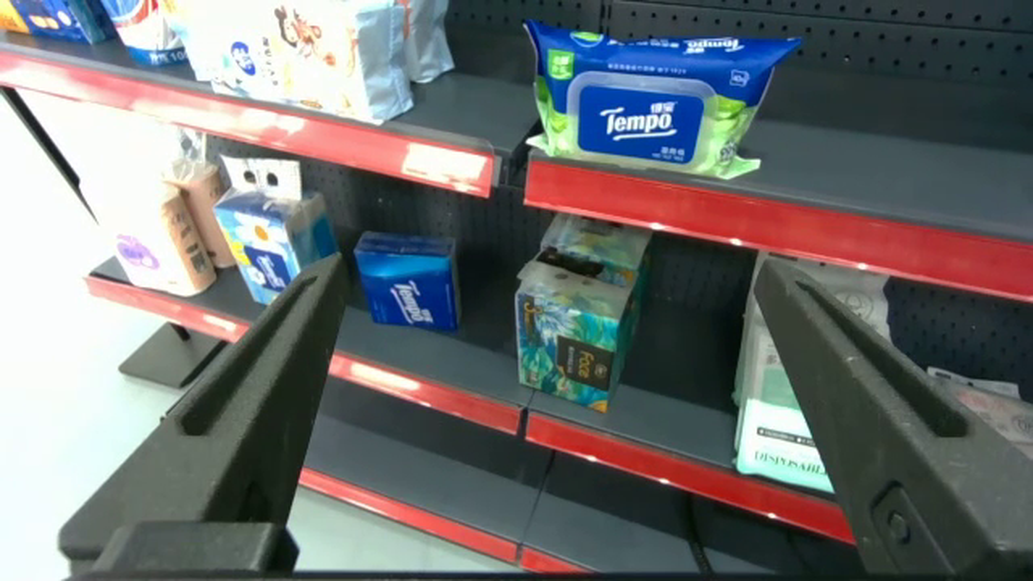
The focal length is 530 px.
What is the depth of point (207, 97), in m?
0.57
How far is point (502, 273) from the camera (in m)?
0.96
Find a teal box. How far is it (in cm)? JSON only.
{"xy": [278, 231], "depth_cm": 77.8}
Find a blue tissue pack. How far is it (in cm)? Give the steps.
Position in the image: (407, 263)
Edges: (360, 276), (456, 285)
Apparent span = √((456 - 360)² + (285 - 276)²) = 96 px
Physical span ≈ 14.8 cm
Distance = focal length × physical span / apparent span = 530 × 14.8 / 96 = 81.7 cm
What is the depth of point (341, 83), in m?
0.48
